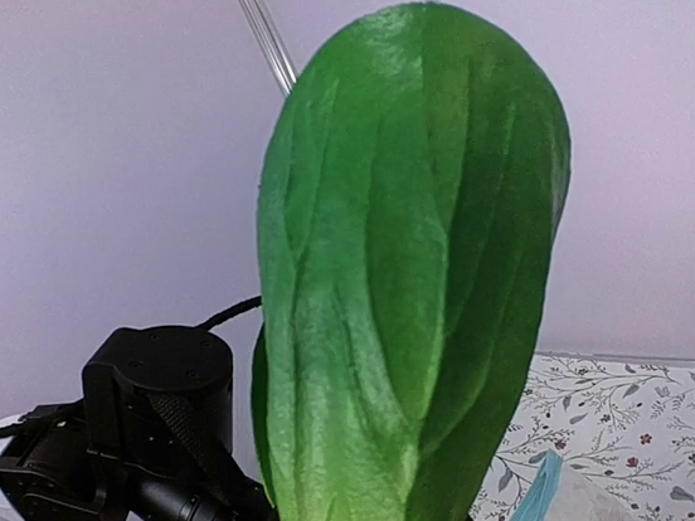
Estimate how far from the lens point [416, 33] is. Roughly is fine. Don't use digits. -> sixty-four millimetres
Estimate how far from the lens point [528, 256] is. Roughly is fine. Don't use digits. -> sixty-four millimetres
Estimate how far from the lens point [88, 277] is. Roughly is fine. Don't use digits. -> five hundred forty-one millimetres
